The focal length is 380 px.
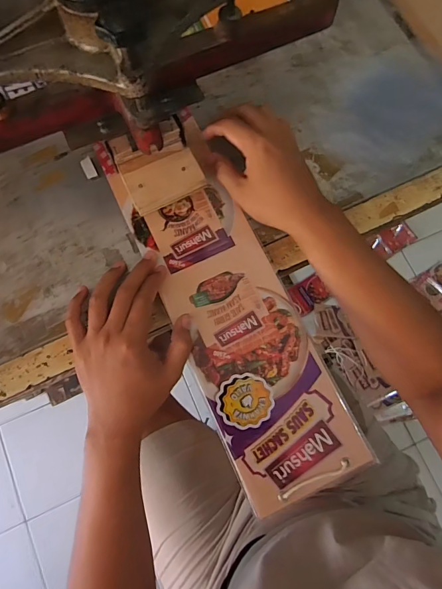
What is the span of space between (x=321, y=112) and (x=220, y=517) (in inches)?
22.21

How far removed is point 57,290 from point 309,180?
0.958 feet

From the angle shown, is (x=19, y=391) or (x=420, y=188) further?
(x=420, y=188)

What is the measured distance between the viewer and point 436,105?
45.9cm

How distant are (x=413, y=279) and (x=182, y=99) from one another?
123.4 centimetres

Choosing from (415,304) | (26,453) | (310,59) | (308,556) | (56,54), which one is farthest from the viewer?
(26,453)

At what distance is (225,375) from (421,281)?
1226 mm

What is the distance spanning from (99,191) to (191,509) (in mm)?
463

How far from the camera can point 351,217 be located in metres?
0.439

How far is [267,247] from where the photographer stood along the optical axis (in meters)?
0.423

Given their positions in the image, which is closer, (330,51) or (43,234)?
(43,234)

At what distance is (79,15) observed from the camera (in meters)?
0.286

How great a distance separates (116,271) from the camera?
1.297 feet

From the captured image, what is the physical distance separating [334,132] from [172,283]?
0.270 m

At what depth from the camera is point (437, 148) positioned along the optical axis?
1.498ft

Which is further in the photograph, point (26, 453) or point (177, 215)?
point (26, 453)

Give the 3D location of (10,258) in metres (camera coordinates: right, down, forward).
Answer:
(-0.231, -0.040, 0.413)

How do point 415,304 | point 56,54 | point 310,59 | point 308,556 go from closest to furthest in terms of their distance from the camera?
point 56,54, point 308,556, point 415,304, point 310,59

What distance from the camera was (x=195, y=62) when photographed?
15.47 inches

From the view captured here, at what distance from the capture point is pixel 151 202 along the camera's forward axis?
39.6 centimetres

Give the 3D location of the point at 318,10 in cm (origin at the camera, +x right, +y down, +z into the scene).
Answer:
(10.5, -30.7, 40.5)

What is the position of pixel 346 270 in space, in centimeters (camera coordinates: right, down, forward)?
(13.2, -2.5, 39.4)

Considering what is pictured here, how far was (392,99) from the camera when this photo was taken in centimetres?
46.2
